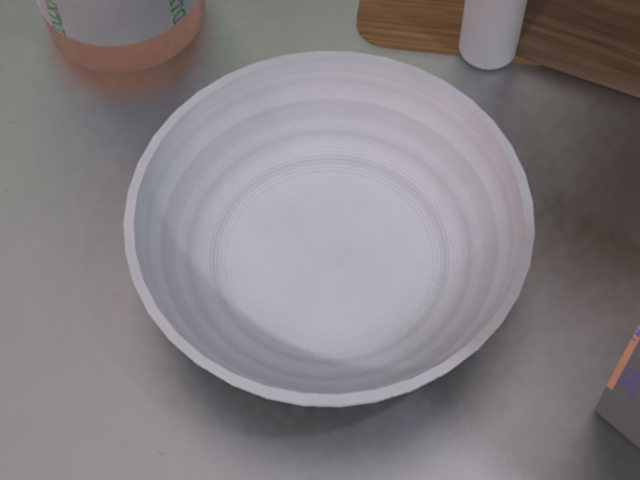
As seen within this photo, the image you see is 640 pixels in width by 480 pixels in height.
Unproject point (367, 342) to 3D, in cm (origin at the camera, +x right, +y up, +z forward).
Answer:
(1.5, -3.2, 35.7)

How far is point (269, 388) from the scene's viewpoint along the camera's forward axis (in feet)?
1.046

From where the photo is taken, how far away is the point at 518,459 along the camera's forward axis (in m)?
0.342

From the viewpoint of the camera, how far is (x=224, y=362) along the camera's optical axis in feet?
1.108

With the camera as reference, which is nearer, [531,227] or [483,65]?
[531,227]

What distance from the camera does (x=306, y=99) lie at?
0.384 metres

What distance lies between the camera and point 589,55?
408mm

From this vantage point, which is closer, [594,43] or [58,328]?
[58,328]

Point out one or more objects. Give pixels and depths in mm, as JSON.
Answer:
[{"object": "bowl", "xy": [329, 228], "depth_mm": 378}]

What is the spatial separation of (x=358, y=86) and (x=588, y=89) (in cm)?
8.7

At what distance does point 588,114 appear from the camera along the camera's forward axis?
40.4cm

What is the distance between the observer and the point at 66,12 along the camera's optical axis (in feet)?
1.285

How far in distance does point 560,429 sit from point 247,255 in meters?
0.112

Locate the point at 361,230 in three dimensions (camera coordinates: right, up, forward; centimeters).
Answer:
(1.4, 0.3, 37.7)

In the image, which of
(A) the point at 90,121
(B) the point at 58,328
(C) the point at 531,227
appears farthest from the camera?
(A) the point at 90,121

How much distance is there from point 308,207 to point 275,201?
0.037 feet

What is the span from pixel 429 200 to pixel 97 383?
12.2 cm

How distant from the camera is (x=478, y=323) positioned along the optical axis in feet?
1.114
